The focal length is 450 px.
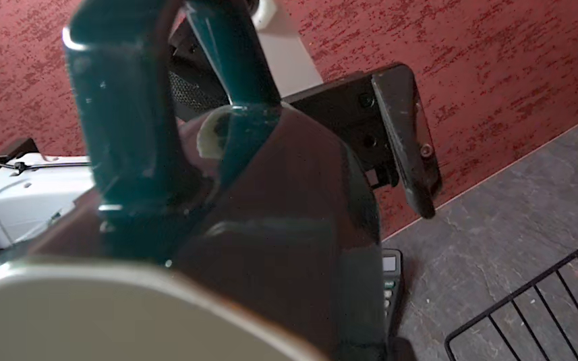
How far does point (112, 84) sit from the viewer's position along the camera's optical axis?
0.071 m

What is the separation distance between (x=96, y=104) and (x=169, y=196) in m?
0.017

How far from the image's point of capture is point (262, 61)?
0.400ft

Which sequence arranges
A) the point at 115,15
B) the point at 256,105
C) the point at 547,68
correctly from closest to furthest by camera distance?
the point at 115,15 → the point at 256,105 → the point at 547,68

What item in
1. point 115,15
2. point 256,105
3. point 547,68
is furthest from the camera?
point 547,68

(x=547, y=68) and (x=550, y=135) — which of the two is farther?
(x=550, y=135)

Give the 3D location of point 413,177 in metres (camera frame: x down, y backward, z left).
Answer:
(-0.001, -0.182, -0.052)

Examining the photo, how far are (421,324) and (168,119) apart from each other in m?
0.612

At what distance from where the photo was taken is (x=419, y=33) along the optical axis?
26.83 inches

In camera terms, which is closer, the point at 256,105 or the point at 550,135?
the point at 256,105

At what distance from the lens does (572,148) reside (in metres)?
0.657

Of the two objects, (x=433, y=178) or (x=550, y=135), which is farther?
(x=550, y=135)

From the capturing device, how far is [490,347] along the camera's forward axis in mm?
535

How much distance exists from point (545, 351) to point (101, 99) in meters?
0.552

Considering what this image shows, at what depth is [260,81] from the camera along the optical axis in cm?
12.6

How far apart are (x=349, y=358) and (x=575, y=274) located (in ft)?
1.850

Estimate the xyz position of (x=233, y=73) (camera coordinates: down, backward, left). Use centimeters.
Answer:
(-2.7, -12.4, 1.4)

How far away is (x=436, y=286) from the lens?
2.120ft

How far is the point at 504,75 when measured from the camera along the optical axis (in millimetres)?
711

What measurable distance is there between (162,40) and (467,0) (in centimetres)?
70.1

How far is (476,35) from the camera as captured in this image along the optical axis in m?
0.680

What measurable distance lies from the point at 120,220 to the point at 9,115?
0.795 meters

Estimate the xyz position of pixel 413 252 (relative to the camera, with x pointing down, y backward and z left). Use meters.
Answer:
(0.104, -0.724, -0.203)
